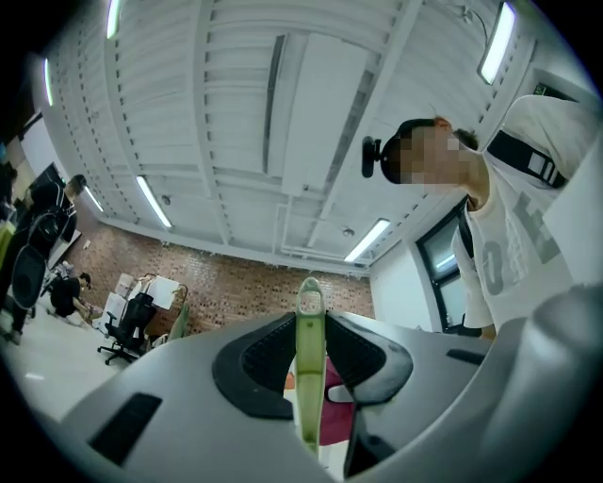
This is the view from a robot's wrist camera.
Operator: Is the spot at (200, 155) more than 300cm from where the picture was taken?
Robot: no
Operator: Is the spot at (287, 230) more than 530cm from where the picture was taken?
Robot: no
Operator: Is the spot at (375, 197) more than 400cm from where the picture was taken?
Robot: no
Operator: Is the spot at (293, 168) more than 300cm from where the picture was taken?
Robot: no
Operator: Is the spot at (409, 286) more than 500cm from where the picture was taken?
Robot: no
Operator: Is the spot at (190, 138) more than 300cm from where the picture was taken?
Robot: no
